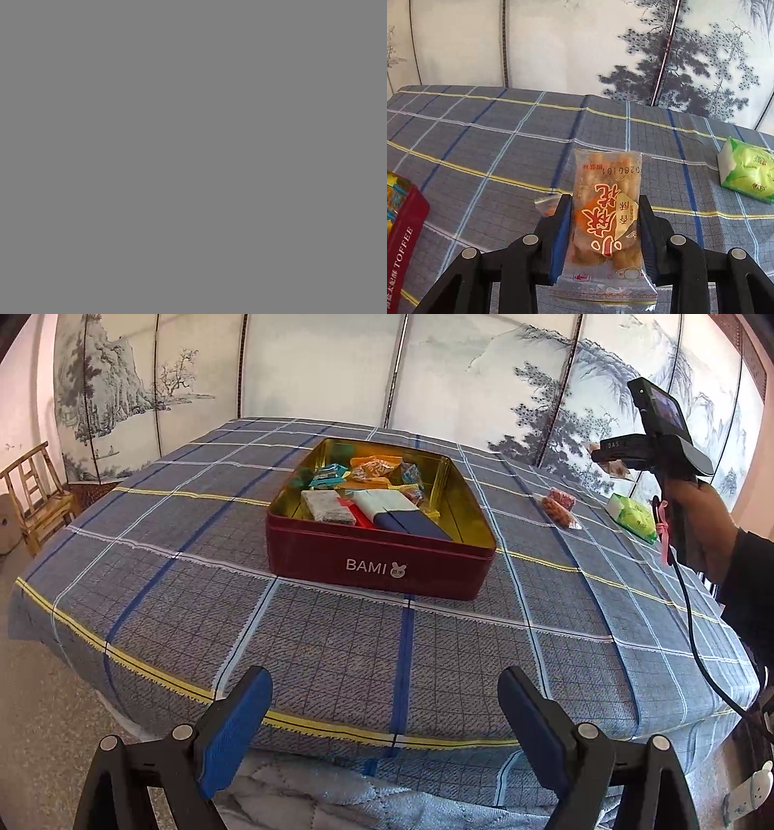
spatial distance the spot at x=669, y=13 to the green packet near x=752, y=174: 44.7 centimetres.
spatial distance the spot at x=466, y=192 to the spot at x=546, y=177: 12.5 centimetres.
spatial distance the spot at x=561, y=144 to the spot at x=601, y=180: 24.2 centimetres.
